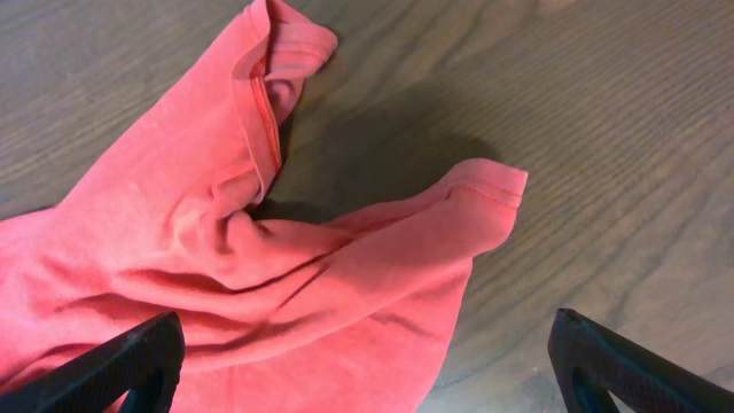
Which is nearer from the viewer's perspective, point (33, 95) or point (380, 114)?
point (380, 114)

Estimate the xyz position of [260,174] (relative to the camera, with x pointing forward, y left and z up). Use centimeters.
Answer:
(22.4, 6.2, 1.8)

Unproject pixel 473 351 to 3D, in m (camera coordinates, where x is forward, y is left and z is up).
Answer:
(0.201, -0.059, -0.080)

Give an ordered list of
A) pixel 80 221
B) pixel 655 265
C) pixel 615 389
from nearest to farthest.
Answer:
pixel 615 389 → pixel 655 265 → pixel 80 221

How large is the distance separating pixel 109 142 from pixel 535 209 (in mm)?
277

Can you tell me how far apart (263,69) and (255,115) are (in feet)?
0.108

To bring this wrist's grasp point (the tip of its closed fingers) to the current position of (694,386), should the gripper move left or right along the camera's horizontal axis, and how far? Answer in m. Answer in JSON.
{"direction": "right", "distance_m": 0.056}

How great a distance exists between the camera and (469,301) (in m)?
0.207

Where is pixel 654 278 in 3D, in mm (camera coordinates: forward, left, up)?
(200, -158, -40)

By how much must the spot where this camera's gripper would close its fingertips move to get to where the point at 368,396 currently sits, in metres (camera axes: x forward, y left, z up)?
(0.106, -0.003, -0.069)

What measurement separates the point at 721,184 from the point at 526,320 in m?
0.134

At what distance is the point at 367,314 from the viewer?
0.204 metres

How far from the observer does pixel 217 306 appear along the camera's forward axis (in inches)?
8.48

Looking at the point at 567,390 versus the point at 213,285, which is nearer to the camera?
the point at 567,390

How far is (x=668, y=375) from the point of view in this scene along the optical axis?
65 mm

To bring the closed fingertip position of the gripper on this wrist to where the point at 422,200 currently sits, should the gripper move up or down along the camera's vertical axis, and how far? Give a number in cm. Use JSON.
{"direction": "up", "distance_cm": 3.8}

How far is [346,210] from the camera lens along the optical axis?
22.4cm

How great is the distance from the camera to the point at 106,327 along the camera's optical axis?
0.716ft

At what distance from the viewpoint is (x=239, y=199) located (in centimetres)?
22.3

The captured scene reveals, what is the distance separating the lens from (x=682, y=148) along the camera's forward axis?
212 millimetres

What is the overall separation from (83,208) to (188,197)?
0.070 m

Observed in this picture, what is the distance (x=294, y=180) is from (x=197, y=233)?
6.4 cm

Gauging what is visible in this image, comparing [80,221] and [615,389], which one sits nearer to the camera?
[615,389]

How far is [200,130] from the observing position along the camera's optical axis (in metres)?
0.230

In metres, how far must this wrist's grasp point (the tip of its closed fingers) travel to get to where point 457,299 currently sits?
0.122

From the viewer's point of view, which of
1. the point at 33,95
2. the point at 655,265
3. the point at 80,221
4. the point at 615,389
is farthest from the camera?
the point at 33,95

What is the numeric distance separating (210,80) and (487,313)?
0.218 meters
